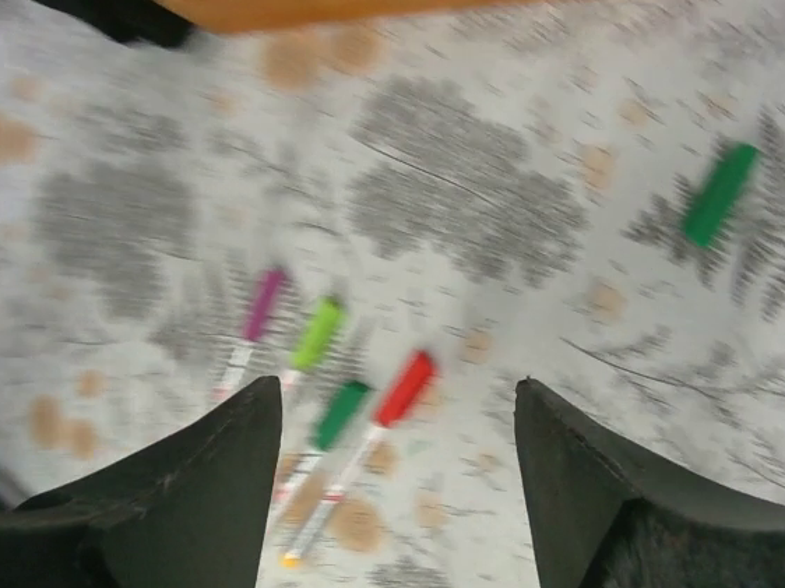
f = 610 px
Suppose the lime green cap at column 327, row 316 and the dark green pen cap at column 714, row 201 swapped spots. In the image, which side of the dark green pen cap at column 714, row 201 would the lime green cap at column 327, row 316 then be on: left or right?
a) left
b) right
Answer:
b
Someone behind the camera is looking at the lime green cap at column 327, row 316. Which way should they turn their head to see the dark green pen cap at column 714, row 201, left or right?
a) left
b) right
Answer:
b
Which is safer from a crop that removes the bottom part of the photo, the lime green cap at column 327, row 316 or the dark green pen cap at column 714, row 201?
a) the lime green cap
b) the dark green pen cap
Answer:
b
